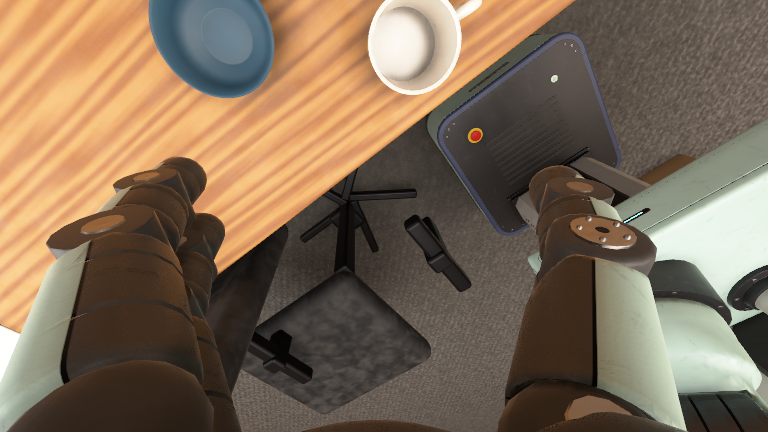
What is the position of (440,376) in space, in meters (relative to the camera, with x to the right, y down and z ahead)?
(0.375, 1.067, 1.983)

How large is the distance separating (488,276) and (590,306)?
1634 mm

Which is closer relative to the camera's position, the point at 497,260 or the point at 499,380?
the point at 497,260

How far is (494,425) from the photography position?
7.733 feet

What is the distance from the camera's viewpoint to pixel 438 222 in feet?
4.584

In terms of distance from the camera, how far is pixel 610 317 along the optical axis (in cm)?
6.2

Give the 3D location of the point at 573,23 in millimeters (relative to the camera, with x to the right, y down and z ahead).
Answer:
(665, -675, 1046)

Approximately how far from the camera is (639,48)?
3.623 feet

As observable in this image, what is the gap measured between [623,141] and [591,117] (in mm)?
494

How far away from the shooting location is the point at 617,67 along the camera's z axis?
1.130m

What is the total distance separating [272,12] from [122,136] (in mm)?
253

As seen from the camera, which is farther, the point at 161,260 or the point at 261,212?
the point at 261,212

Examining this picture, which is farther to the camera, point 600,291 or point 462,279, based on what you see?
point 462,279

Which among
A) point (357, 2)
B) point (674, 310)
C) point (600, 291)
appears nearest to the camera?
point (600, 291)

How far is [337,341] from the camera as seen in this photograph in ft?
3.038

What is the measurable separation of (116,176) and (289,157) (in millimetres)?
238

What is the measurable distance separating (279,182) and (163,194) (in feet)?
1.118

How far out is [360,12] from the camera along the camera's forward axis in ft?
1.131

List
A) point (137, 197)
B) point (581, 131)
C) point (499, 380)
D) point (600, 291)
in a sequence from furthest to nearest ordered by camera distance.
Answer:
point (499, 380)
point (581, 131)
point (137, 197)
point (600, 291)

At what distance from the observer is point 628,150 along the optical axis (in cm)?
130.1

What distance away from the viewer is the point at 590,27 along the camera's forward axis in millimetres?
1057

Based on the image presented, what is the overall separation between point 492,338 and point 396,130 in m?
1.794

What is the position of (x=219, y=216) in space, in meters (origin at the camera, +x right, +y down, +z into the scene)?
(-0.250, 0.001, 0.454)
